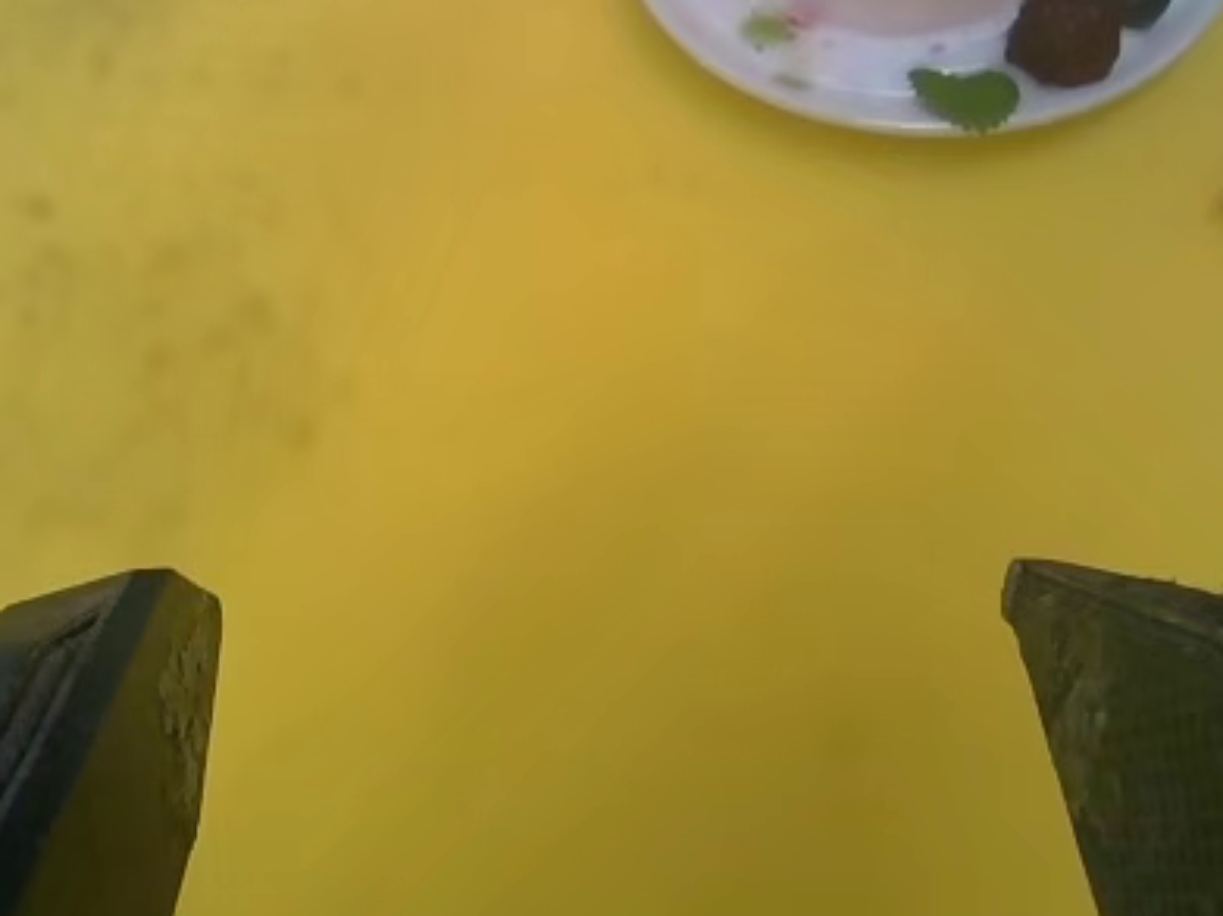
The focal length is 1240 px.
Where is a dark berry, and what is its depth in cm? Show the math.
Pixel: (1068, 29)
Edge pixels: (1023, 6), (1118, 54)
Span in the image = √((1118 − 1023)² + (54 − 6)²) = 106 px
Real span ≈ 1.8 cm
Distance from the camera = focal length × real span / span in the image = 1240 × 1.8 / 106 = 21.1 cm
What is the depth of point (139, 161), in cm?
25.3
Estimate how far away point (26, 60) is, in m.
0.271
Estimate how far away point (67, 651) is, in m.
0.076
